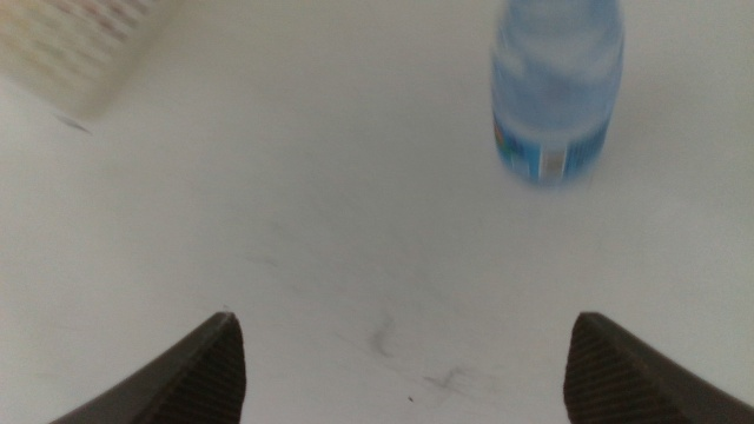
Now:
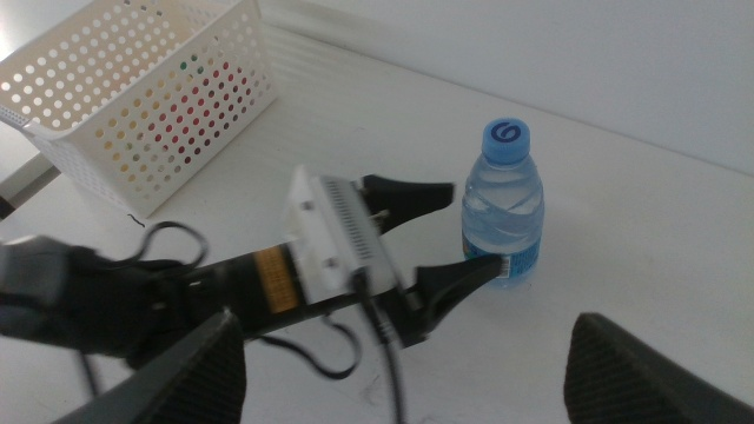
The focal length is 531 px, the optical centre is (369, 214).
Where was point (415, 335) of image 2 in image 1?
moved
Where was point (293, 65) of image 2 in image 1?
out of view
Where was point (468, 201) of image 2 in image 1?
[501, 59]
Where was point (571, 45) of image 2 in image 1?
out of view
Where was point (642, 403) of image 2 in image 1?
on the gripper
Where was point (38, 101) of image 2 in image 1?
out of view
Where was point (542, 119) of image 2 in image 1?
out of view
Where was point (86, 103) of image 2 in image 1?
out of view
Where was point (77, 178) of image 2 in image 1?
out of view
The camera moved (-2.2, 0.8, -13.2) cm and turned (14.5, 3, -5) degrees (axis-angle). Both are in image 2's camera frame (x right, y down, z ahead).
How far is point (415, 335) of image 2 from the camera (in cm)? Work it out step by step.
Same point in image 1: it moved, so can't triangulate
Depth ≈ 33.0 cm
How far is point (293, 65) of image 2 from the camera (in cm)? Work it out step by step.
Same point in image 1: out of view, so can't triangulate
Depth ≈ 72.4 cm
